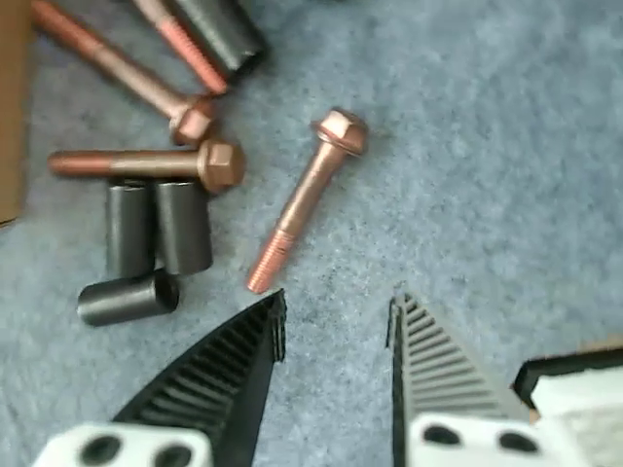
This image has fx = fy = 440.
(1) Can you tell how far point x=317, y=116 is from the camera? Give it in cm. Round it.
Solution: 15 cm
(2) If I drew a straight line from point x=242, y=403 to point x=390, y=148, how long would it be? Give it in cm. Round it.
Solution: 10 cm
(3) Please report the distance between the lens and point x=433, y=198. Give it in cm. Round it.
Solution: 15 cm
